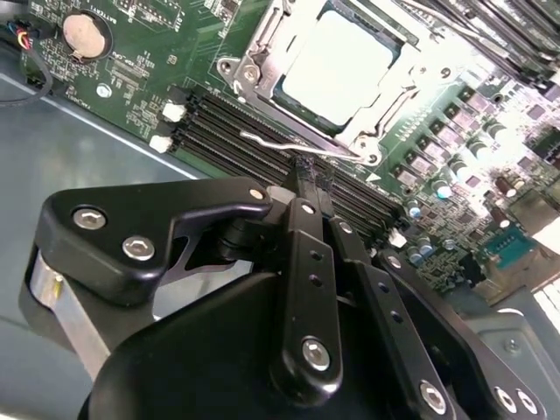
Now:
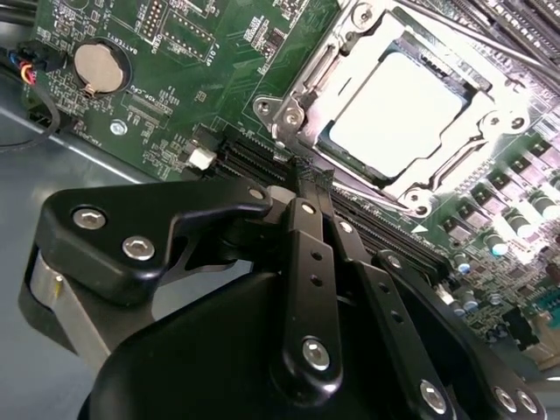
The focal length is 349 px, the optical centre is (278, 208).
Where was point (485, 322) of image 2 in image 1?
[444, 269]
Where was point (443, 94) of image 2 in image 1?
[375, 47]
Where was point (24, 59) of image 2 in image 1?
[20, 28]
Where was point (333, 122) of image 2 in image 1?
[285, 75]
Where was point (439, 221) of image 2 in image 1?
[390, 169]
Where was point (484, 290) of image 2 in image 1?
[438, 236]
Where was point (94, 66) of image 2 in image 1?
[80, 33]
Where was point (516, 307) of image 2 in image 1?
[470, 252]
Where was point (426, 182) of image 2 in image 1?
[373, 131]
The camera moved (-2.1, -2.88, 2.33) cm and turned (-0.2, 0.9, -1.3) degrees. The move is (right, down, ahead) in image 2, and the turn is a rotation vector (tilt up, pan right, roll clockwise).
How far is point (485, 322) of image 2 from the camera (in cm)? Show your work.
Match in image 1: (444, 269)
Lens distortion: small
Without the rotation = (444, 269) rotated by (0.2, -0.9, 1.3) degrees = (436, 271)
Parallax in y = 271 − 322 = -51 px
Pixels from centre = 271 − 208 = 63 px
Depth = (focal length × move down − pixels from centre × move ahead) / parallax = (349 × (-2.88) − 63 × 2.33) / (-51) = (-1005.12 − 146.79) / (-51) = -1151.91 / (-51) = 22.6 cm
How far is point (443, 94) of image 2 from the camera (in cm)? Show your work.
Match in image 1: (375, 47)
Lens distortion: small
Without the rotation = (375, 47) rotated by (0.2, -0.9, 1.3) degrees = (373, 48)
Parallax in x = 373 − 443 = -70 px
Pixels from centre = 373 − 278 = 95 px
Depth = (focal length × move right − pixels from centre × move ahead) / parallax = (349 × (-2.1) − 95 × 2.33) / (-70) = (-732.9 − 221.35) / (-70) = -954.25 / (-70) = 13.6 cm
